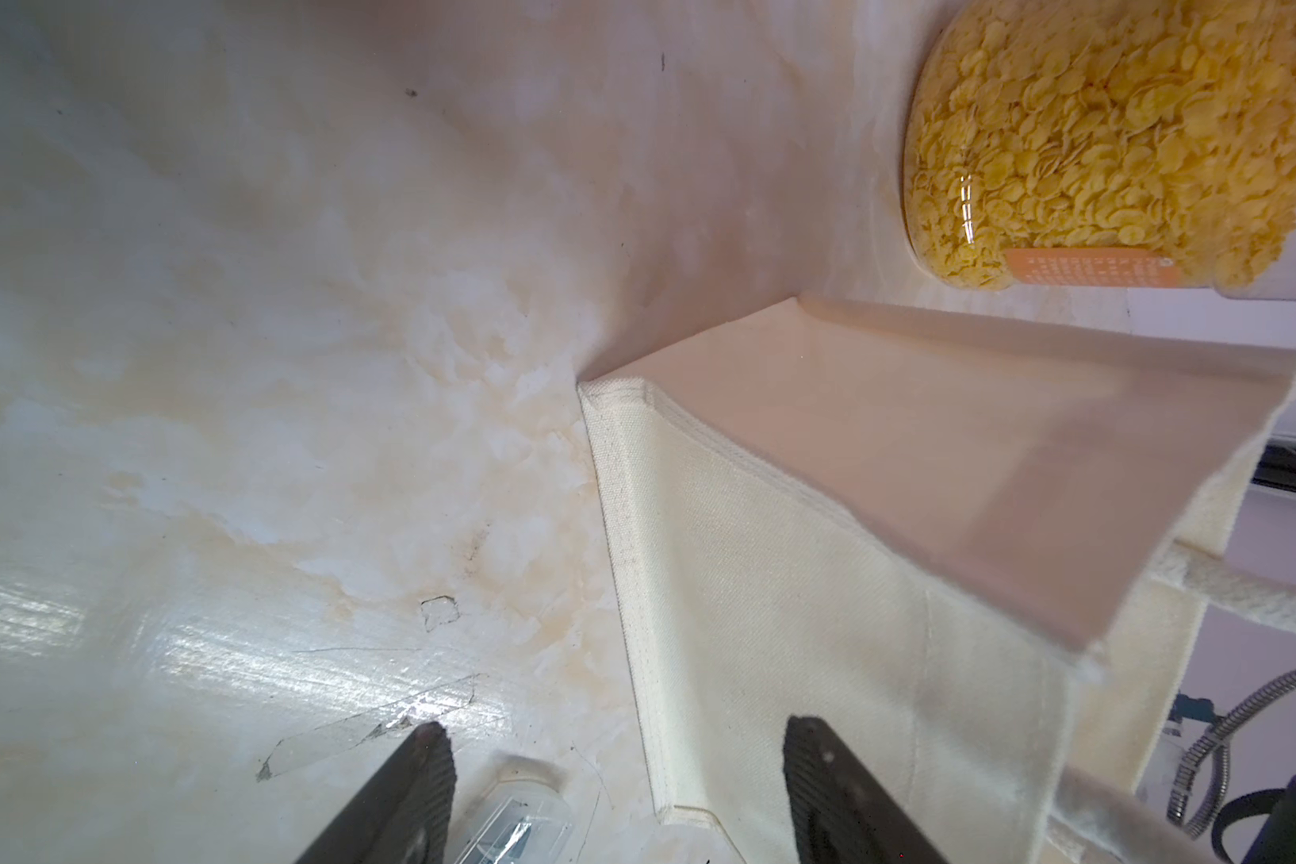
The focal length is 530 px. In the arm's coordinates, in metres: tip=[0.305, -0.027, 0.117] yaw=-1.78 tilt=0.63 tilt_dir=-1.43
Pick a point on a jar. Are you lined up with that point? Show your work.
Jar: pixel (1133, 140)
Going straight down, the gripper lands at: (434, 549)
Offset right in the image ≈ 0.246 m
Offset up in the image ≈ 0.130 m
Image right, in the arm's axes = (cos(yaw), sin(yaw)) = (cos(-1.78), sin(-1.78)) = (-0.208, -0.978)
Image up, in the arm's axes = (-sin(yaw), cos(yaw)) = (0.978, -0.208)
Move = offset right × image right + offset up × image up = 0.246 × (-0.208, -0.978) + 0.130 × (0.978, -0.208) = (0.076, -0.268) m
Goal = tip + move = (0.305, -0.027) + (0.076, -0.268) = (0.381, -0.295) m
Distance to move = √(0.076² + (-0.268)²) = 0.279 m
Lined up (within 0.02 m)? 0.279 ≥ 0.02, so no
